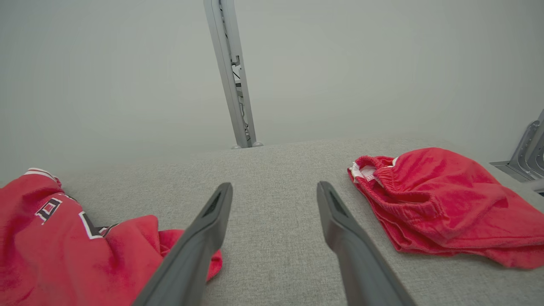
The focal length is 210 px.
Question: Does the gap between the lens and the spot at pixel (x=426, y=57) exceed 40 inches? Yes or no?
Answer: No.

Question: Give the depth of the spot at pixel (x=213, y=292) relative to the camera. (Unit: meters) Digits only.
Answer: 0.17

